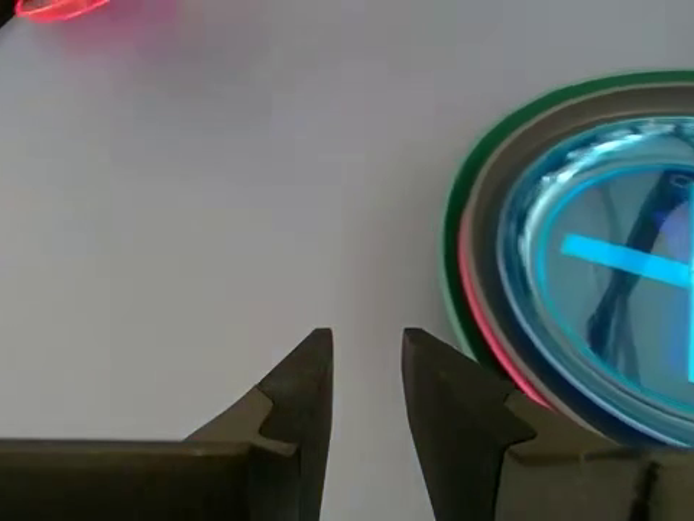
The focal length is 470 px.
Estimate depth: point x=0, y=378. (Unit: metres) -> The depth of point x=0, y=378 is 0.224 m.
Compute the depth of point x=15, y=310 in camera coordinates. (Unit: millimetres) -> Point x=15, y=310 lies at roughly 247 mm from the camera.
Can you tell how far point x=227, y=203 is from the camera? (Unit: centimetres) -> In camera coordinates, point x=227, y=203 has a depth of 28.1 cm.
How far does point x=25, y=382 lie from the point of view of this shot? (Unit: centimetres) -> Measured from the camera, point x=25, y=382 is 22.2 cm away.
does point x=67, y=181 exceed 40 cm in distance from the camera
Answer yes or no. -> No.
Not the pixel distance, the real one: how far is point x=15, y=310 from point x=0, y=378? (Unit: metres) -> Measured point to point, point x=15, y=310 and point x=0, y=378 are 0.040 m apart.
